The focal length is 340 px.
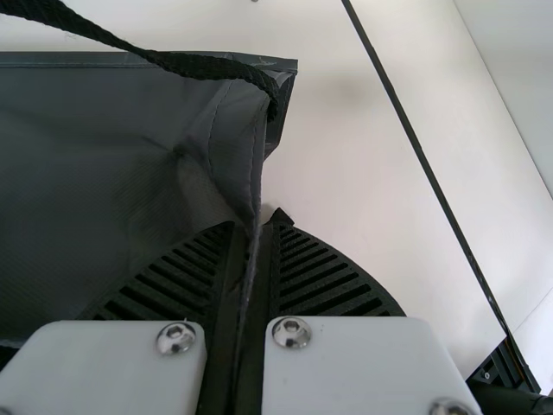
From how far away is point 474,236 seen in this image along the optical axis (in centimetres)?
51.9

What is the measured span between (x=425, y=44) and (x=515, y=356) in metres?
0.52

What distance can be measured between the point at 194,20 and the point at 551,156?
673mm

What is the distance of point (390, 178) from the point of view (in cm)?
46.8

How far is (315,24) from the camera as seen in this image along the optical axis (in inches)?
18.75

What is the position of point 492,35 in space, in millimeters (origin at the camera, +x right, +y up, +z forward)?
(417, 320, 643)

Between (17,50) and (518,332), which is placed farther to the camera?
(518,332)

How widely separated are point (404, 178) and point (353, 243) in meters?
0.14

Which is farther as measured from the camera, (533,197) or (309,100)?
(533,197)

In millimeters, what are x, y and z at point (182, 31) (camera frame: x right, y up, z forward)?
(-106, 193, 379)

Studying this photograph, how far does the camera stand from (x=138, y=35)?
35.5cm

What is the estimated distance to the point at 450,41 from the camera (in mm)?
627

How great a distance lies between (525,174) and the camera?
630 mm

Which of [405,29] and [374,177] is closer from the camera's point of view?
[374,177]

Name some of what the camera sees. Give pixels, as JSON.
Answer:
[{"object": "bag", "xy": [95, 173]}]

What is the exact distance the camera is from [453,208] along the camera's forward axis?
0.51 meters

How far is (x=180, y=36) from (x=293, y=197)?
221 millimetres

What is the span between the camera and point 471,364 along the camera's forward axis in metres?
0.45
